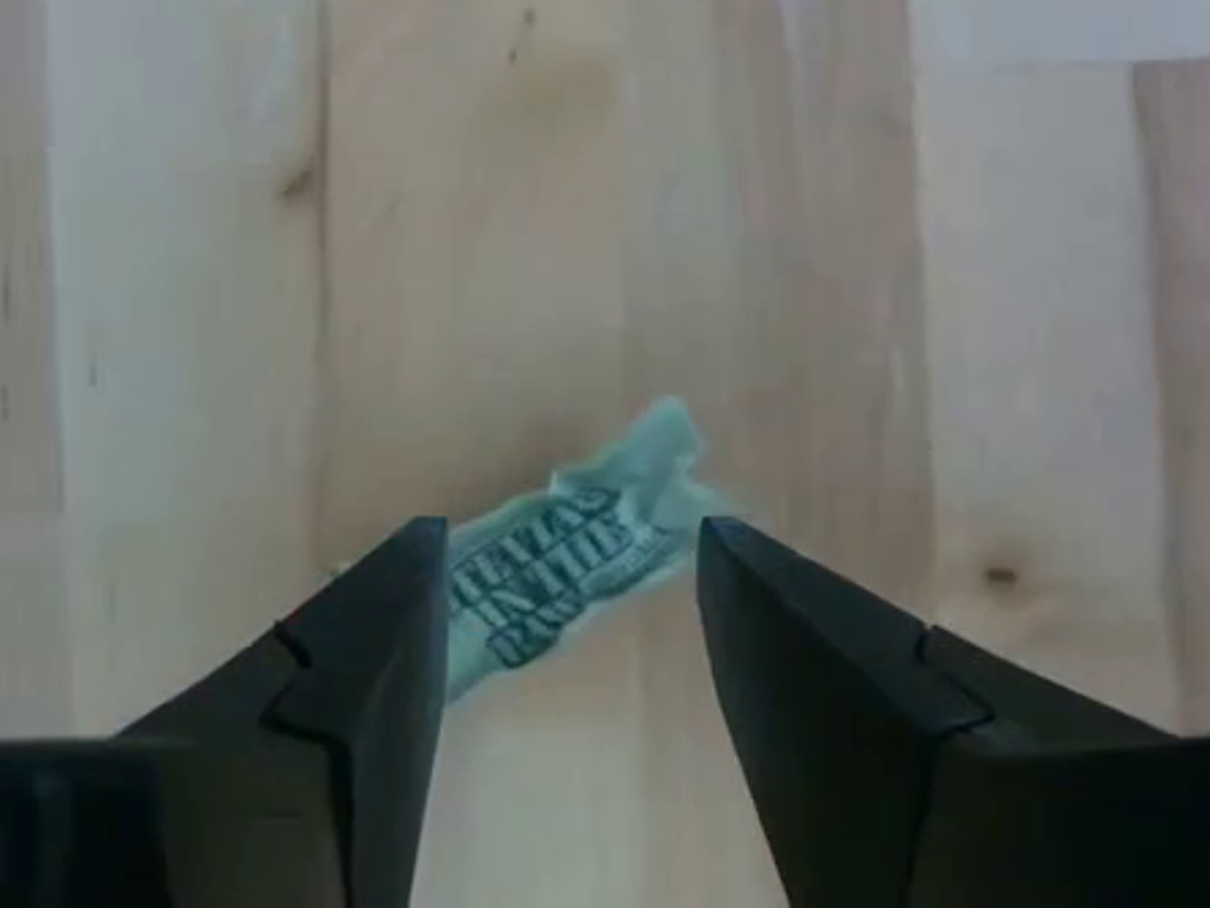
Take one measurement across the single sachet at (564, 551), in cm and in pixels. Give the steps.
Actual size ≈ 1.8 cm
Edge pixels: (528, 494), (599, 607)
Apparent size = √((599 − 528)² + (607 − 494)²) = 133 px
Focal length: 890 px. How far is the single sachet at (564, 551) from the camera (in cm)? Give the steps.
Distance from the camera = focal length × actual size / apparent size = 890 × 1.8 / 133 = 12.0 cm
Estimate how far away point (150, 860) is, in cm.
3.7
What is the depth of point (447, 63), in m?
0.134
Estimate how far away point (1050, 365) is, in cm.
12.6
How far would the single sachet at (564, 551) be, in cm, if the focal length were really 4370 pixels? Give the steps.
Distance from the camera = focal length × actual size / apparent size = 4370 × 1.8 / 133 = 59.1 cm
